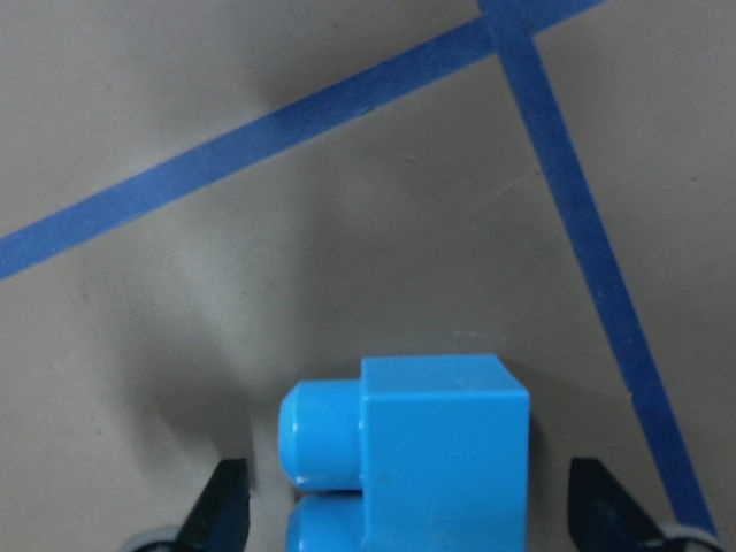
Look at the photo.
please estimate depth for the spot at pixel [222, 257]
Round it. The spot at pixel [222, 257] has a depth from the camera of 14 centimeters.
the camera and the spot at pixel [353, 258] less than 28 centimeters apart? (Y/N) Y
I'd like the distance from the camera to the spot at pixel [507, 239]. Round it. The spot at pixel [507, 239] has a depth from the camera of 15 centimeters.
